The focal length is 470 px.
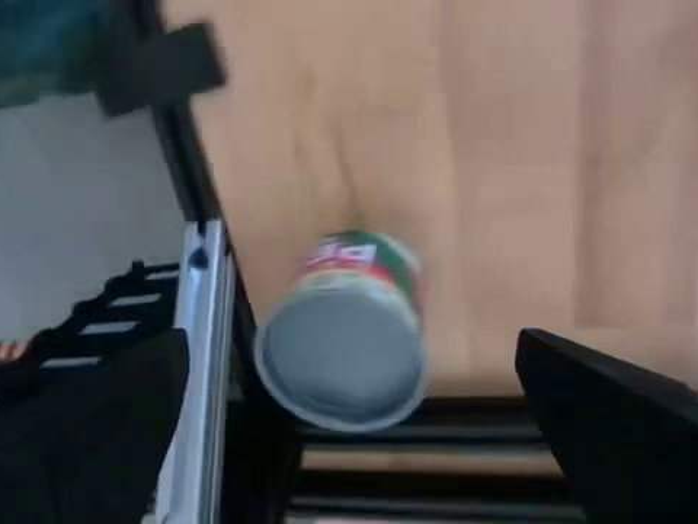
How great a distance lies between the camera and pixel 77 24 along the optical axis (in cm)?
17.7

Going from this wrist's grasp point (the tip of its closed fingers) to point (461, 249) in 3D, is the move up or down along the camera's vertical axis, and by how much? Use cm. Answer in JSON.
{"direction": "up", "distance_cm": 2.4}

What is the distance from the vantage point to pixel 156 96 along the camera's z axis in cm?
18.4

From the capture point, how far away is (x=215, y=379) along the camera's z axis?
202 mm

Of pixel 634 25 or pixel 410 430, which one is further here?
pixel 410 430

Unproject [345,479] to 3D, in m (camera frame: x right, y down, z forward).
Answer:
(-0.002, 0.121, 0.262)

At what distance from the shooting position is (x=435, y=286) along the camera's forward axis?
21.4 cm

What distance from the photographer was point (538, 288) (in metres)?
0.207

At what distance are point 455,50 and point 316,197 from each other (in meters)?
0.077

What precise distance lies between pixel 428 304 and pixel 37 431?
0.584 ft

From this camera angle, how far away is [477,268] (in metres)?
0.207

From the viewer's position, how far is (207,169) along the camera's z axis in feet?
0.664

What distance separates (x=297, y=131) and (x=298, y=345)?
0.085 metres

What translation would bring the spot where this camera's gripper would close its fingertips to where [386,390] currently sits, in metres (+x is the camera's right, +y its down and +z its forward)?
(0.010, 0.028, 0.064)

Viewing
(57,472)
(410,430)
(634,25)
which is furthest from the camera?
(410,430)

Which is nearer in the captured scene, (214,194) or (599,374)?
(599,374)

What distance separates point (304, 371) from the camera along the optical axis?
0.575ft

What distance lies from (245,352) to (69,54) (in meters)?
0.157

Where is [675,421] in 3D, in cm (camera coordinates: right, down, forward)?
(4.6, 2.3, 6.9)

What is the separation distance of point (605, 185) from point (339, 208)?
102 mm

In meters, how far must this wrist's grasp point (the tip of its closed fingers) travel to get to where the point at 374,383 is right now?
0.069

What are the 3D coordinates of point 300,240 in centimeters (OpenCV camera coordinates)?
(-2.2, -0.9, 21.3)

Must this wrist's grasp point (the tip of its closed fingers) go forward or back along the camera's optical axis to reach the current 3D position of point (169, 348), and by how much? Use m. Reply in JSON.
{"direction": "back", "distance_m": 0.018}

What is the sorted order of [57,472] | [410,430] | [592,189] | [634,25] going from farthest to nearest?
[410,430]
[592,189]
[634,25]
[57,472]

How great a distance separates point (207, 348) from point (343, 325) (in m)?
0.069

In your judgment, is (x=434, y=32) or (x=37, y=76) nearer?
(x=434, y=32)

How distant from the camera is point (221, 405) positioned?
0.201 metres
